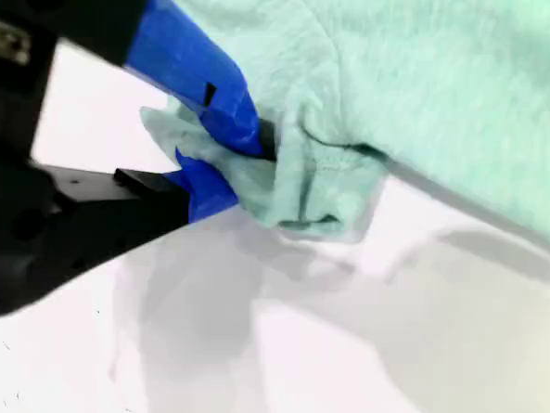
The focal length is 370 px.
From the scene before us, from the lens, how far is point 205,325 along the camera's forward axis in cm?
11.2

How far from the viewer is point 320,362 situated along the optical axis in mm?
88

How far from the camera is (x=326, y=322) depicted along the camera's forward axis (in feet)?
0.289

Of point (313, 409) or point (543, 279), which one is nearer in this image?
point (543, 279)

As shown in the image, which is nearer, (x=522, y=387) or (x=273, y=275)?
(x=522, y=387)

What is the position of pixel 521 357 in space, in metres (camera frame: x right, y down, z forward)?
(0.043, 0.027, 0.064)

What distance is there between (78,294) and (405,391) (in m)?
0.141

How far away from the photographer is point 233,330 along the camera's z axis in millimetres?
105

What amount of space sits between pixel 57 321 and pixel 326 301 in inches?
5.56

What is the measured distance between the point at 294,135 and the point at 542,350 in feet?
0.208

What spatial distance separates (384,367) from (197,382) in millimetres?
62

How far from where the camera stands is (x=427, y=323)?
0.074m

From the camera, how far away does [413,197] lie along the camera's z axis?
77 millimetres

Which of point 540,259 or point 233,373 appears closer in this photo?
point 540,259

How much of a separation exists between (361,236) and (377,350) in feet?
0.083

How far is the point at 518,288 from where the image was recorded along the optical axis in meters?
0.065

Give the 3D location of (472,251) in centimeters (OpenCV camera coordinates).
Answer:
(3.8, 0.9, 7.0)

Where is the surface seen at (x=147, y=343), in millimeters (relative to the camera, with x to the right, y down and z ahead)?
(-45, 49, 129)

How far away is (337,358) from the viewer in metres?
0.086

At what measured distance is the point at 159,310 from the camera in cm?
12.6
